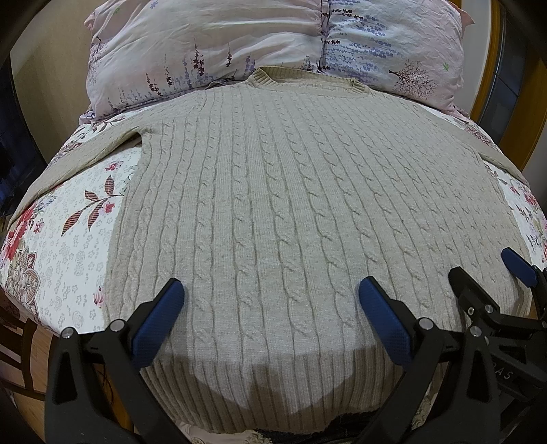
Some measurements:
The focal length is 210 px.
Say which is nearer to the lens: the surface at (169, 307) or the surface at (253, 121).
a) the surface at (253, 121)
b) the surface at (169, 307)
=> b)
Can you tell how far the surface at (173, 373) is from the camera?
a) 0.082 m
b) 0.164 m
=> a)
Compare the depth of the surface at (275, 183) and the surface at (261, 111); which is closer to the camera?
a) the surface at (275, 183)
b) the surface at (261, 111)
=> a)
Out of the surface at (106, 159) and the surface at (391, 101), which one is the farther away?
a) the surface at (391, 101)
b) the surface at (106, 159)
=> a)
